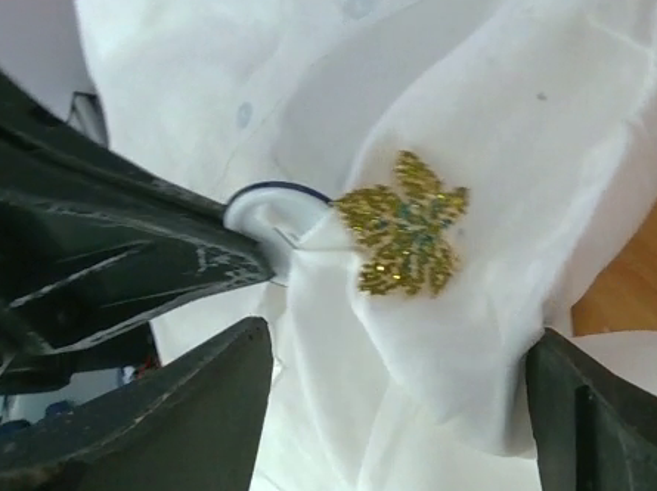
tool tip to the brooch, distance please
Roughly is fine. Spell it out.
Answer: Three centimetres.
